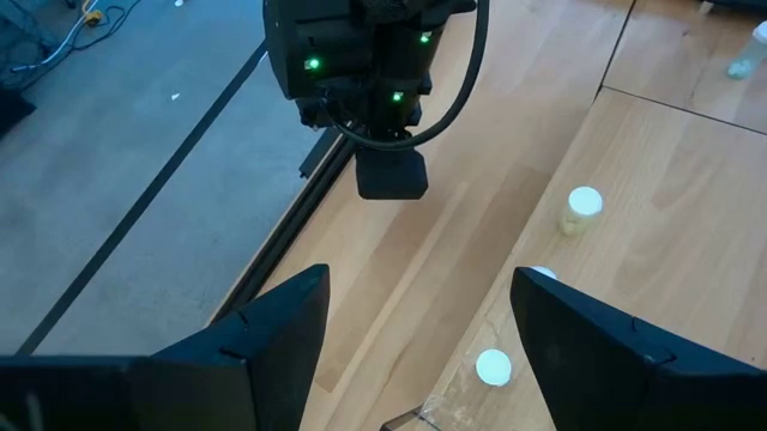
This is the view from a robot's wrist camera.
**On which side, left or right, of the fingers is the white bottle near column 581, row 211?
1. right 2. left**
1.

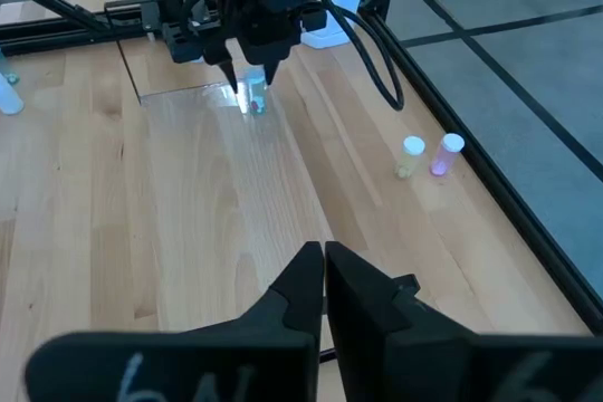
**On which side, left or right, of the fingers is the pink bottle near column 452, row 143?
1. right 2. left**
1.

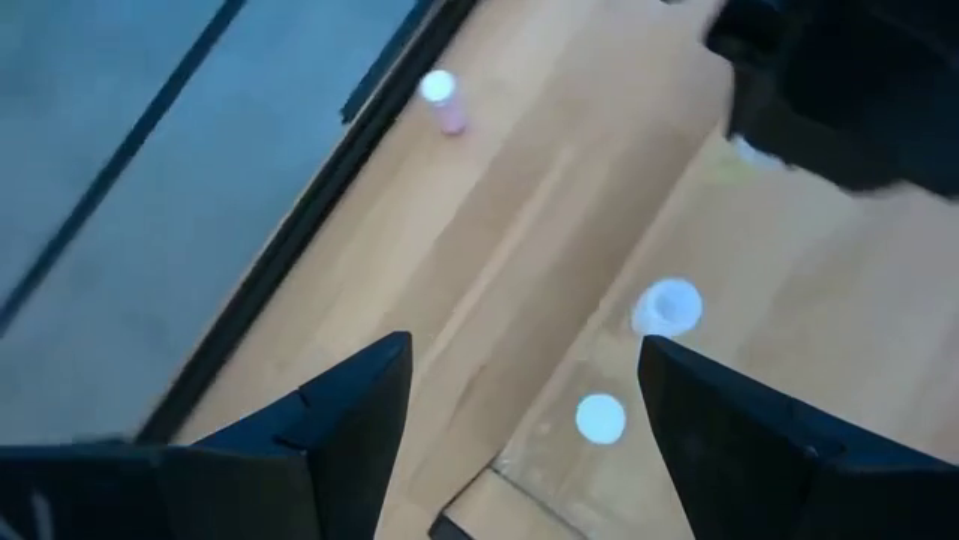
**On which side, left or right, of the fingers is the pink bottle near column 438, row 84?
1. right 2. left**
2.

